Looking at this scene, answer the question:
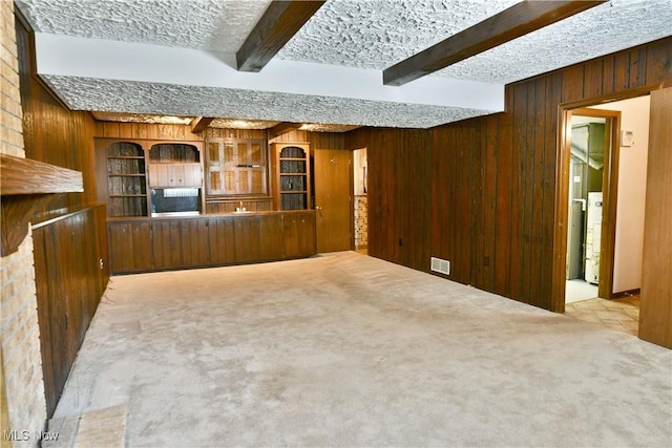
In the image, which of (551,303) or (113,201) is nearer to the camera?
(551,303)

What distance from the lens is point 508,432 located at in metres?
2.07

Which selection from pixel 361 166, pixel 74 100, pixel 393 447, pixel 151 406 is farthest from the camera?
pixel 361 166

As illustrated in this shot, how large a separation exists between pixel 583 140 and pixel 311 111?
3542 mm

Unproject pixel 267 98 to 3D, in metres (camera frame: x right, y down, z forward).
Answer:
(-0.60, -1.10, 3.52)

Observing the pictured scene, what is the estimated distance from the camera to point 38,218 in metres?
2.40

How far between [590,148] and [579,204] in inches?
28.0

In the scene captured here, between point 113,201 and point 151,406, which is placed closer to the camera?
point 151,406

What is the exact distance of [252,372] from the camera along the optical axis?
279 centimetres

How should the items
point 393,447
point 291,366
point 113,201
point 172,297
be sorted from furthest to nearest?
point 113,201, point 172,297, point 291,366, point 393,447

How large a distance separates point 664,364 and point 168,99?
4.31 metres

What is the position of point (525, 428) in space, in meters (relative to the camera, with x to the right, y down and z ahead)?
(0.99, 1.07, 2.10)

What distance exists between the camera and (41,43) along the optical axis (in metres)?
2.65

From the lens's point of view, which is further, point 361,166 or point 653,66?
point 361,166

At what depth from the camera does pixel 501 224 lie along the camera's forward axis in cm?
453

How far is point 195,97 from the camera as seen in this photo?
11.2 feet

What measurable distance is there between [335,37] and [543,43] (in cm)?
159

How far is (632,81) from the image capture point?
10.6 feet

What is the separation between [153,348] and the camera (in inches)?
127

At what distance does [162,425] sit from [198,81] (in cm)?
236

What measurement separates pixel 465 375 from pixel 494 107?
2865 millimetres

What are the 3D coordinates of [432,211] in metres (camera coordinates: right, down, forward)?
(1.35, -0.18, 5.66)

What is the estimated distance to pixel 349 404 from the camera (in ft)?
7.75
